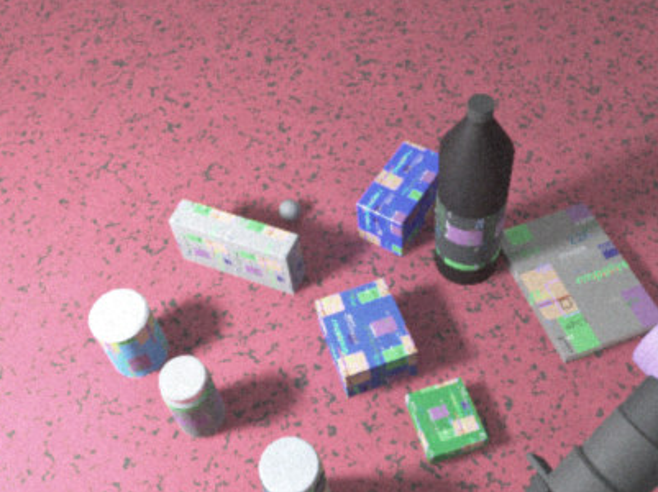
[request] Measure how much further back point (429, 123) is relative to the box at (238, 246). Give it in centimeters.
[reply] 20.6 centimetres
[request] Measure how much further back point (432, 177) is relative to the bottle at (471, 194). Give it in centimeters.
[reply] 17.7 centimetres
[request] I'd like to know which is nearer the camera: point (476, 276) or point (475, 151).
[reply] Point (475, 151)
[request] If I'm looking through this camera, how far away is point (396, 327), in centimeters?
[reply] 103.4 centimetres
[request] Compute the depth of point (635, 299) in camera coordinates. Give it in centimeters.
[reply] 107.9 centimetres
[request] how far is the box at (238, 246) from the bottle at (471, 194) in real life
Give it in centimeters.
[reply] 32.0 centimetres
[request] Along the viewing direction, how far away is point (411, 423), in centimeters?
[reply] 103.0 centimetres
